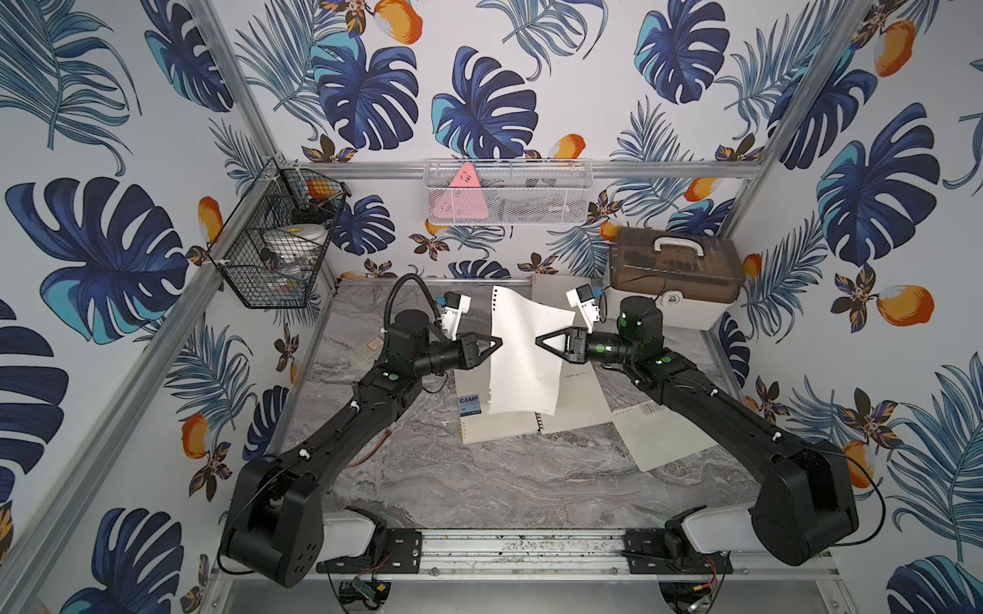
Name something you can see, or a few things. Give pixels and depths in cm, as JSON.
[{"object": "pink triangle ruler", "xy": [453, 203], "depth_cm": 89.2}, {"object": "black wire basket", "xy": [272, 251], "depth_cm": 83.6}]
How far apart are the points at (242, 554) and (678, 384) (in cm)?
59.9
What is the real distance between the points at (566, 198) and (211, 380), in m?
0.833
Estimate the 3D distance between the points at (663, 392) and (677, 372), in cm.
3.8
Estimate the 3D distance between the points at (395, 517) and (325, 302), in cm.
73.6
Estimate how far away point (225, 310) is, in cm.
79.2
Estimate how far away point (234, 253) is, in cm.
75.2
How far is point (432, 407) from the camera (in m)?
0.963
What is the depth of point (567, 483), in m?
0.849
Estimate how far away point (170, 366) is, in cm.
60.1
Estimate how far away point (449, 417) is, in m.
0.944
